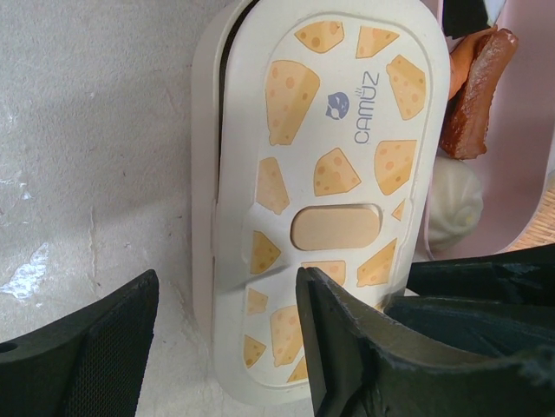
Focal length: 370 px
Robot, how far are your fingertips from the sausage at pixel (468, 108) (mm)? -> about 161 millimetres
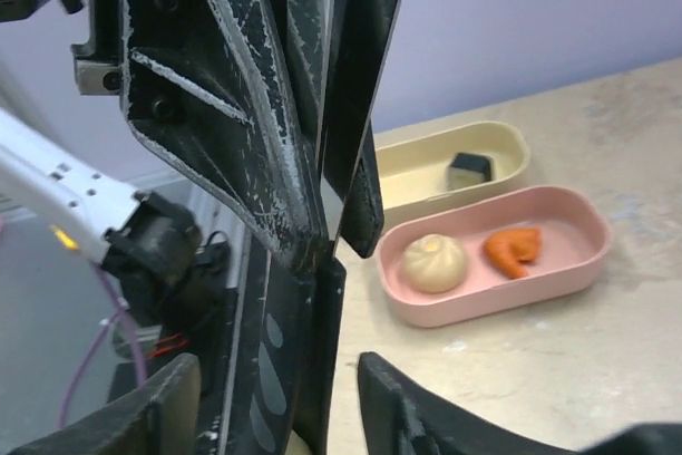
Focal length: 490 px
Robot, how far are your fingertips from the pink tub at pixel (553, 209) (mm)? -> about 404 millimetres
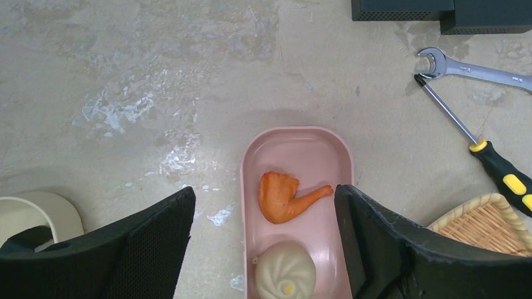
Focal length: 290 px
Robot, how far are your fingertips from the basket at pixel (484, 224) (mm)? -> about 258 millimetres
